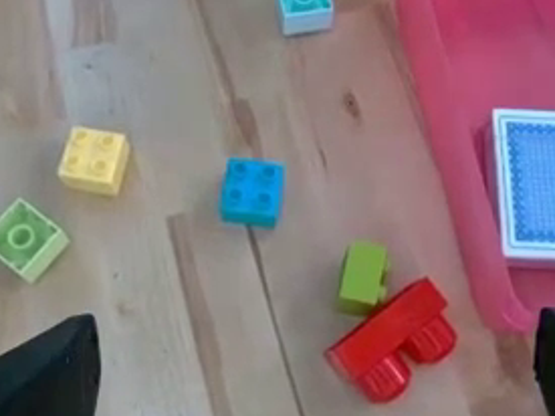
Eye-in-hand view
Q: Which way do you tap the blue four-stud block near (x=255, y=174), right or left in this view, to close the gap between it and the small olive-green block near (x=25, y=241)?
(1) left (2) right
A: (1) left
Q: Which direction, as seen by the camera, would carry the blue four-stud block near (x=255, y=174) away from the small olive-green block near (x=25, y=241) rather than toward it: left or right?
(1) right (2) left
A: (1) right
